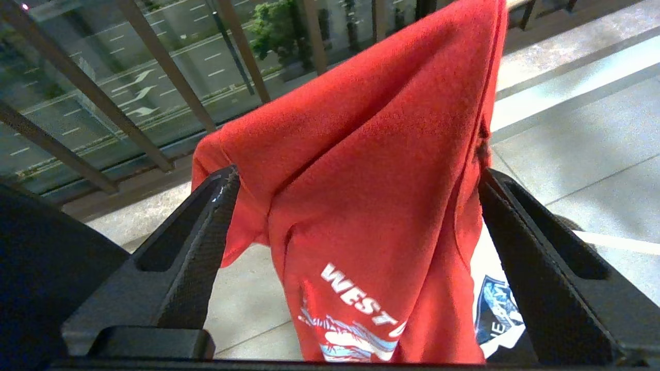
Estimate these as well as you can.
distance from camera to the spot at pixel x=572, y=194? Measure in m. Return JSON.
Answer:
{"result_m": 0.957}
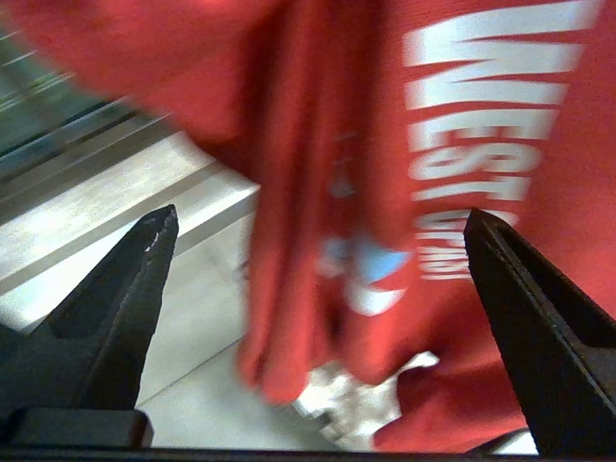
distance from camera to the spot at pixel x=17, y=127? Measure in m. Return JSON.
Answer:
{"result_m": 0.596}
